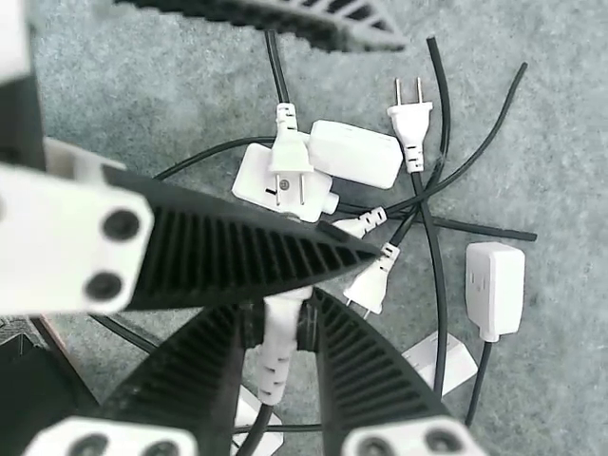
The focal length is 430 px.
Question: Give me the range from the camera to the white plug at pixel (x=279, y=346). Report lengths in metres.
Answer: 0.128 m.

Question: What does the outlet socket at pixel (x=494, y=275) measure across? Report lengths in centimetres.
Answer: 3.2 cm.

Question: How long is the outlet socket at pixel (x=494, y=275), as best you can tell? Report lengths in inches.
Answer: 2.3 in.

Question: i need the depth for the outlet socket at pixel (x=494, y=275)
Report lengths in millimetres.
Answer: 235 mm.

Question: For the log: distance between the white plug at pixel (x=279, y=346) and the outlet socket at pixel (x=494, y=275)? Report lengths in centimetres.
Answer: 15.3 cm.

